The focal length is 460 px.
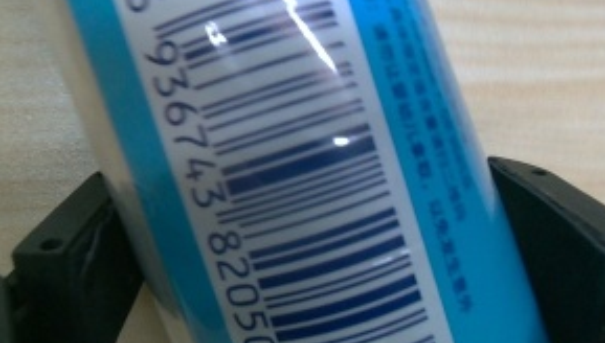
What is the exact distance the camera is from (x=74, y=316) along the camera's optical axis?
0.205 feet

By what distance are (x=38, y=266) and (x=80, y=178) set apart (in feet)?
0.127

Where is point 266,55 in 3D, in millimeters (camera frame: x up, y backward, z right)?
(14, -55, -4)

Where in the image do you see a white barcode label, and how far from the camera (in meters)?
[289,189], 0.057 meters

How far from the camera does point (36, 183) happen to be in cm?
9.4

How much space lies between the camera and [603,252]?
68mm

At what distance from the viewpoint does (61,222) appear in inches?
2.71

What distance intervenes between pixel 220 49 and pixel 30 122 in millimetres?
63

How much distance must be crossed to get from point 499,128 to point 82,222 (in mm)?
107

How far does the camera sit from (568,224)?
7.4 cm

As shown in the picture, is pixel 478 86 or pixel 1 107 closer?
pixel 1 107

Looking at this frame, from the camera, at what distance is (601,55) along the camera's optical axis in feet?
0.451

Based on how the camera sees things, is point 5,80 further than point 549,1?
No

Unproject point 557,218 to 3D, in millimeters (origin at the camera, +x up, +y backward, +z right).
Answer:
(-7, -76, 41)

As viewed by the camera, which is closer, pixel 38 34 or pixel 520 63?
pixel 38 34

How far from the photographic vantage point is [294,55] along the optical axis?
0.055 metres

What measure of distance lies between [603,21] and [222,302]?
0.140 metres

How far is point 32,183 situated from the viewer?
0.308 ft
